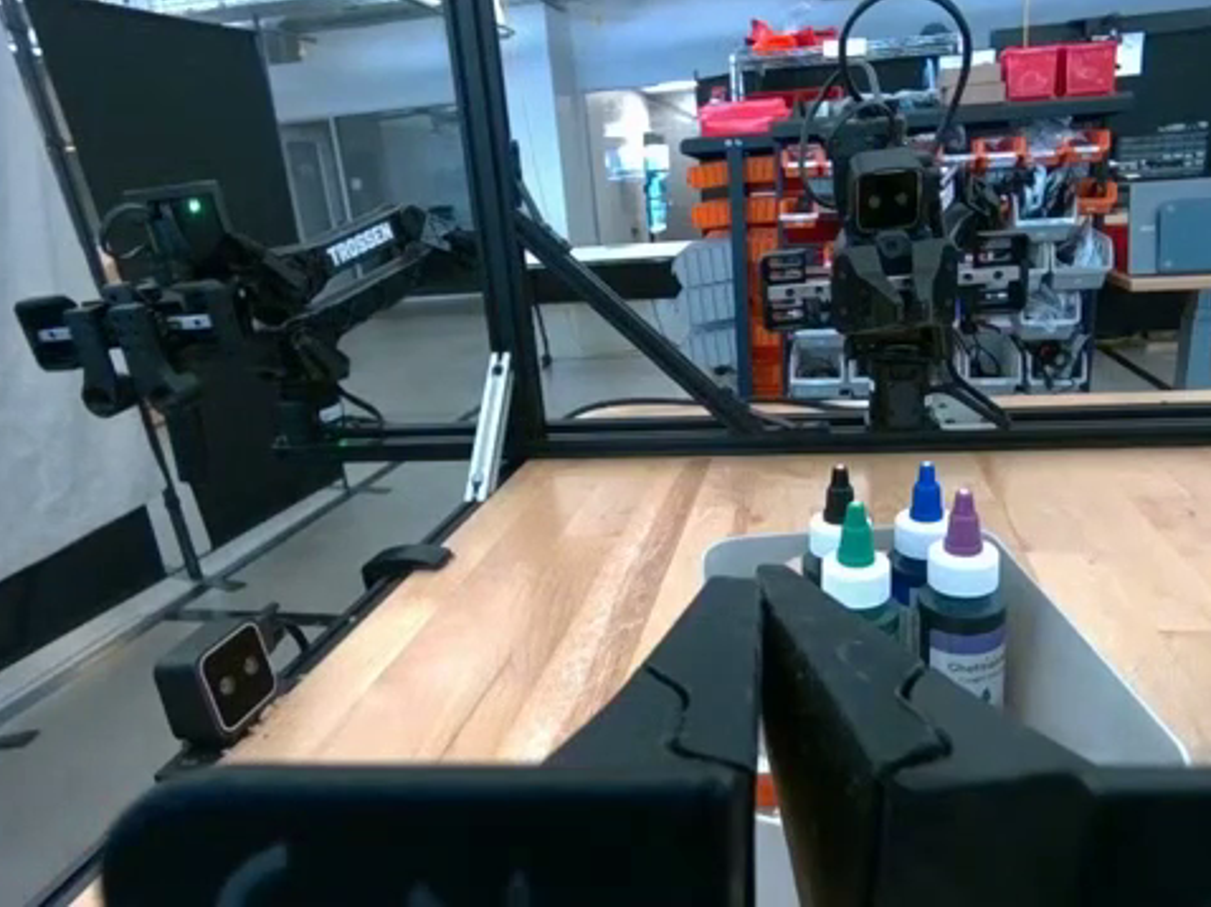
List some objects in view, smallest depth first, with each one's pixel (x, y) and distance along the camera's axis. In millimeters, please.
- dropper bottle: [857, 576], 323 mm
- dropper bottle: [961, 611], 325 mm
- dropper bottle: [920, 525], 354 mm
- dropper bottle: [824, 528], 361 mm
- red plastic bin: [1088, 69], 2045 mm
- red plastic bin: [1032, 74], 2057 mm
- orange storage bin: [1090, 145], 2057 mm
- orange storage bin: [1093, 198], 2100 mm
- red plastic bin: [748, 115], 2435 mm
- orange storage bin: [758, 171], 2521 mm
- metal shelving rack: [923, 46], 3377 mm

